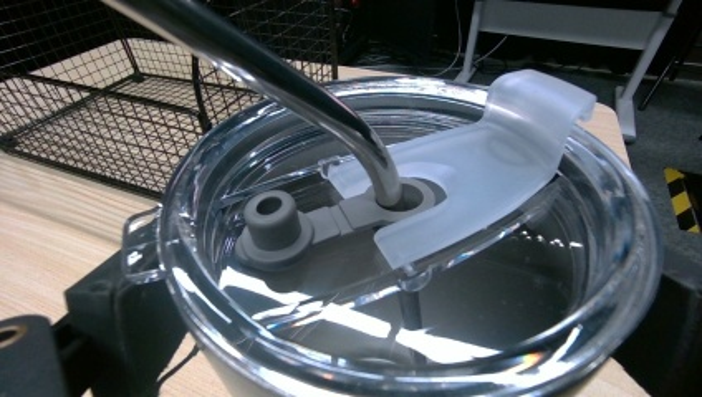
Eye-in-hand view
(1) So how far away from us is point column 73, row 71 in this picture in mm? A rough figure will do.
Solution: 558
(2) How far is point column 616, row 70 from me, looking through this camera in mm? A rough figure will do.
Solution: 1944
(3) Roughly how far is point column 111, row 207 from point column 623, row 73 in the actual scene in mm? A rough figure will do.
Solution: 2461
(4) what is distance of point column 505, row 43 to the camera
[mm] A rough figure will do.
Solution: 2087
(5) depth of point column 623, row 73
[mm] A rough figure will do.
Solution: 1952
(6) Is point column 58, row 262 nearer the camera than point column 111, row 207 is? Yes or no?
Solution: Yes.
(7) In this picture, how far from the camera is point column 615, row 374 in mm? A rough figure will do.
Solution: 194
